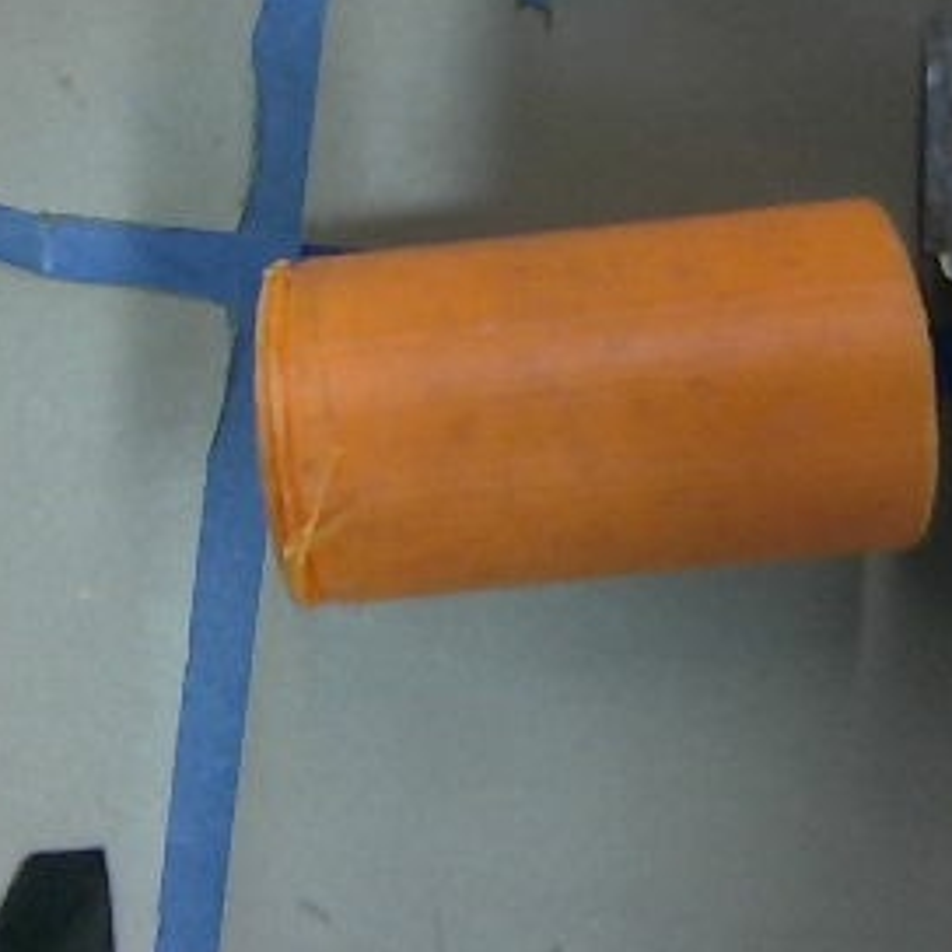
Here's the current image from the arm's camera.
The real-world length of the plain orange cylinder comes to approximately 8.0 cm.
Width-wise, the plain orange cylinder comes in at 4.4 cm.
